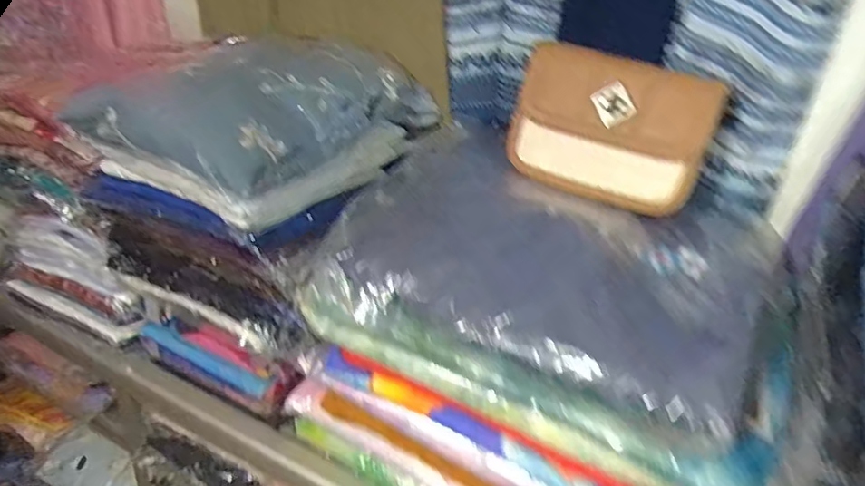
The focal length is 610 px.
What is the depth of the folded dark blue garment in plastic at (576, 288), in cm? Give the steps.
Edge pixels: (336, 225), (760, 362)
True size ≈ 43.3 cm
Size in pixels = √((760 - 336)² + (362 - 225)²) = 446 px
Depth = focal length · true size / size in pixels = 610 · 43.3 / 446 = 59.2 cm
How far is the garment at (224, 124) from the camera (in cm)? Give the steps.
Edge pixels: (107, 173), (411, 75)
True size ≈ 36.4 cm
Size in pixels = √((411 - 107)² + (173 - 75)²) = 319 px
Depth = focal length · true size / size in pixels = 610 · 36.4 / 319 = 69.6 cm
